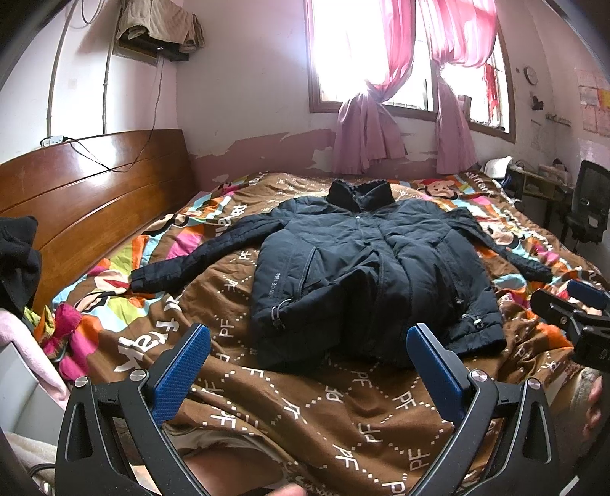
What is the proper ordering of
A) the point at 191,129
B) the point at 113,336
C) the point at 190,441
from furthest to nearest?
the point at 191,129 > the point at 113,336 > the point at 190,441

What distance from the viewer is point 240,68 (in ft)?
3.508

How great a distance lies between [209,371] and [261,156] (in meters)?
1.379

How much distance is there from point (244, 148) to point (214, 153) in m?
0.206

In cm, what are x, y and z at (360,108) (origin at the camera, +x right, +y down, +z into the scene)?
(32.6, -86.9, 115.9)

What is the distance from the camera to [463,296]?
34.9 centimetres

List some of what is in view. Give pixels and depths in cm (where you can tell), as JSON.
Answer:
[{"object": "jacket", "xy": [366, 274], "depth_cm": 31.4}, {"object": "soft printed cloth bedspread", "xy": [305, 411], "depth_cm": 20.8}, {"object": "headboard", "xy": [92, 198]}]

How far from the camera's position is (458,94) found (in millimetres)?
1103

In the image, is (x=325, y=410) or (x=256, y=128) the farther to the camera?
(x=256, y=128)

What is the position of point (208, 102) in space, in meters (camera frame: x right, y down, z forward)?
(-0.617, -0.981, 1.164)

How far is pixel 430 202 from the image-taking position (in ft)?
2.225

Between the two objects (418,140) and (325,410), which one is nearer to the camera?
(325,410)

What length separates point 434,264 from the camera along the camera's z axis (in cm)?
36.0

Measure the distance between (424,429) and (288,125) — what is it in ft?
4.902

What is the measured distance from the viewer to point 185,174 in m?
1.251

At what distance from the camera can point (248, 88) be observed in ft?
3.757

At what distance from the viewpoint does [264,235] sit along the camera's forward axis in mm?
526

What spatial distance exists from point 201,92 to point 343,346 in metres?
1.603
